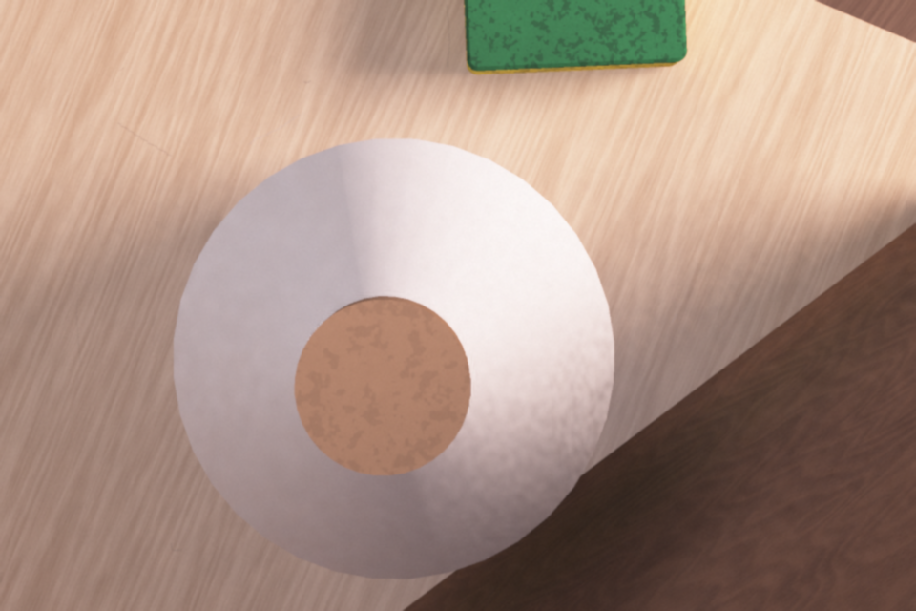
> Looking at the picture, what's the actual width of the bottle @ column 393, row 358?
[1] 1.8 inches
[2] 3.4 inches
[2]
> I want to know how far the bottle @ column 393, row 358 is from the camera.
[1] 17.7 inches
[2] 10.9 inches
[1]
